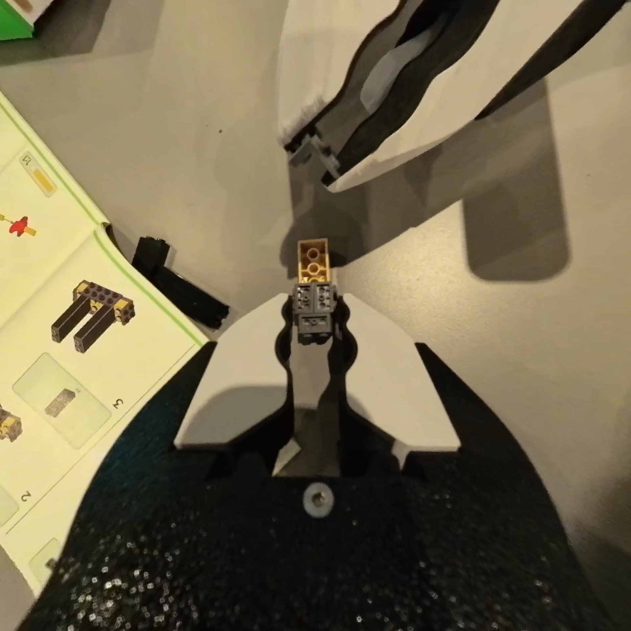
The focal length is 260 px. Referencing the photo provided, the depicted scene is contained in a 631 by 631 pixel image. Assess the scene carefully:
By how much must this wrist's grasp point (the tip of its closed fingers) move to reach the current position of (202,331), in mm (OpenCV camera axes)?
(-68, 19, 15)

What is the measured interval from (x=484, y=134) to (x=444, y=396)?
0.500 ft

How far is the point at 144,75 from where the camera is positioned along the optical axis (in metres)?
0.191

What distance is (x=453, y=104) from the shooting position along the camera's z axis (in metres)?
0.086

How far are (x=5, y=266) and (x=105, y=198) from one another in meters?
0.086

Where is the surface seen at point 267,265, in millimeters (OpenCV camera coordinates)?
(-29, -30, 158)

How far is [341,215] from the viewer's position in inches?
6.08

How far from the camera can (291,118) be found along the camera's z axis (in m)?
0.081

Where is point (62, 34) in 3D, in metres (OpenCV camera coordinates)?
(-0.200, -0.222, 0.209)

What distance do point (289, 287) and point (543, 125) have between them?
162 millimetres

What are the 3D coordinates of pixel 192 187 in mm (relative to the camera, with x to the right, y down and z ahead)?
(-81, -84, 173)

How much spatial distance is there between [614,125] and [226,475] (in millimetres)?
232

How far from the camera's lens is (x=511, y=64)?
3.28 inches

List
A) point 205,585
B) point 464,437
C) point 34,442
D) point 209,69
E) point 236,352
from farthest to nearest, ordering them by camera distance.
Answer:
point 209,69, point 34,442, point 236,352, point 464,437, point 205,585

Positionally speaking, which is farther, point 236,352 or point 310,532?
point 236,352

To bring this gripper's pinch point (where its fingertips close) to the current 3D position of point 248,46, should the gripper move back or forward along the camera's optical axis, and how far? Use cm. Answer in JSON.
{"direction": "forward", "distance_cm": 3.5}

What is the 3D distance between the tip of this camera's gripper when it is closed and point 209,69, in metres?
0.180

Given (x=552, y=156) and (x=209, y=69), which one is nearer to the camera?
(x=552, y=156)

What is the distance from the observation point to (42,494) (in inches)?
6.24

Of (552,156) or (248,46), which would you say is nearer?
(552,156)

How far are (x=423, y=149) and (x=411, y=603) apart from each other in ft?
0.390

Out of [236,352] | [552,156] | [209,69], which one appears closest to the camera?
[236,352]

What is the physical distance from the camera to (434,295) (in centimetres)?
14.0

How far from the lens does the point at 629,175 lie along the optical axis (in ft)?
0.431

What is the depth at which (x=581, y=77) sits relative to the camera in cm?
14.1

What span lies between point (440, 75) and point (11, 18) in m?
0.326

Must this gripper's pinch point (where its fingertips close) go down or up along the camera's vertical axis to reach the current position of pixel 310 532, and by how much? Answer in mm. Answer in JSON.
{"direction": "down", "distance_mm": 46}
